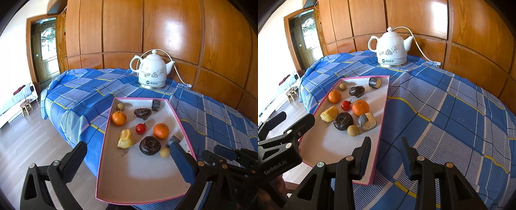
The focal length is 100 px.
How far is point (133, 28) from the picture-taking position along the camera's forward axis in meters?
0.507

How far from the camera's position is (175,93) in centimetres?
44.1

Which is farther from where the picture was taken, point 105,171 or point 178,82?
point 178,82

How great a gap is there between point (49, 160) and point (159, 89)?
3.483 feet

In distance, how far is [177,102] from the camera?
1.185ft

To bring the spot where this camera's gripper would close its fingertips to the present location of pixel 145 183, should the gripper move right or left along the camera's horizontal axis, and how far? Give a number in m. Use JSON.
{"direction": "right", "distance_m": 0.032}

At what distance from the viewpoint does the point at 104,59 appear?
77.9 cm

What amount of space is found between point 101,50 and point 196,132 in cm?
90.6

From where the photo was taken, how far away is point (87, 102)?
359mm

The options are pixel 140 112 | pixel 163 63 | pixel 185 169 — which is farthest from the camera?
pixel 163 63

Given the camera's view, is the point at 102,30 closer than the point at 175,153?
No

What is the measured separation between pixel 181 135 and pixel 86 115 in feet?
0.877

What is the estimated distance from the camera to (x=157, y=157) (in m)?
0.192

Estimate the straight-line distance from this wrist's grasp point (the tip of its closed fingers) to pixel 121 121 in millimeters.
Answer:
124

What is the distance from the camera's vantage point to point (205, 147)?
0.656 ft

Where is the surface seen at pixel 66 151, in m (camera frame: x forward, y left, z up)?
(0.738, 0.567, -0.356)

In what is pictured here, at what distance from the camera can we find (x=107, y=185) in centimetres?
14.2

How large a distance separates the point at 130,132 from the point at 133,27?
0.695 metres

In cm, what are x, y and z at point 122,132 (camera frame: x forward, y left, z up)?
(23.1, 1.4, -4.6)

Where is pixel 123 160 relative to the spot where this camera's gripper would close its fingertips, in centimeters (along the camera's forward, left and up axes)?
(5.7, 0.9, -6.4)

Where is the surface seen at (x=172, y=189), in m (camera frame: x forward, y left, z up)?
(0.130, -0.083, -0.145)

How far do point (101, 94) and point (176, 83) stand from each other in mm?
461

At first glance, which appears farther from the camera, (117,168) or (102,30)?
(102,30)

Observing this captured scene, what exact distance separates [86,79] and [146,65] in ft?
1.382

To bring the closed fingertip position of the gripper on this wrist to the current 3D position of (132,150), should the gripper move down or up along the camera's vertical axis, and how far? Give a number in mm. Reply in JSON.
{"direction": "down", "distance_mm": 48}

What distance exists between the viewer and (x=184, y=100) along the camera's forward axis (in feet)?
1.289

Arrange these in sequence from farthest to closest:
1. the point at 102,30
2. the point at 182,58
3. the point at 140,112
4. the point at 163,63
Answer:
the point at 102,30
the point at 182,58
the point at 163,63
the point at 140,112
